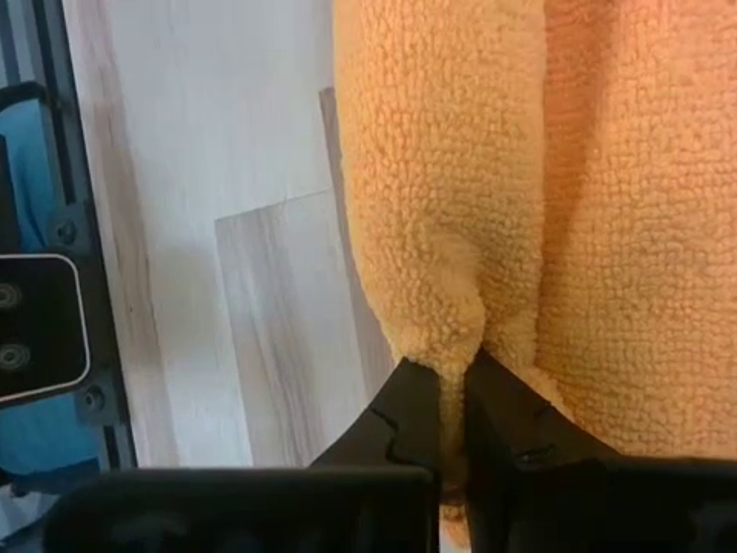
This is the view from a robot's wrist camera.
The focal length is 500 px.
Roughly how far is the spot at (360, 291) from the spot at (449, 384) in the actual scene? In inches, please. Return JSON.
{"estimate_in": 1.6}

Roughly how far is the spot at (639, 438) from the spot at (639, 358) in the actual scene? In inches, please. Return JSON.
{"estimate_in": 0.6}

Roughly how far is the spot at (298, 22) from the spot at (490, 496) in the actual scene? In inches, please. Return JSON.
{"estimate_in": 4.4}

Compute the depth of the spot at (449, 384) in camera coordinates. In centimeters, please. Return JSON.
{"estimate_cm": 8.8}

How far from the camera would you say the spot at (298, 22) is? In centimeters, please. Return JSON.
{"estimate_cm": 12.1}

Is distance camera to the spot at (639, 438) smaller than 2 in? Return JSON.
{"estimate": false}

